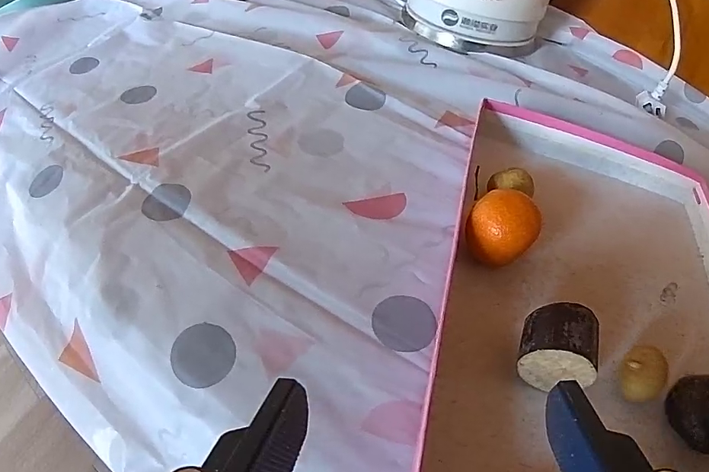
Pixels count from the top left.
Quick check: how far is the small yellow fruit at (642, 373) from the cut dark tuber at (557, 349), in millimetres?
52 millimetres
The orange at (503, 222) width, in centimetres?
4.1 centimetres
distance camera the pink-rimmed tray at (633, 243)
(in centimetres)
28.9 centimetres
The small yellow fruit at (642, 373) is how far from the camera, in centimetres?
19.8 centimetres
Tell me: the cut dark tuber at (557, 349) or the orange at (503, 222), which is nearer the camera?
the cut dark tuber
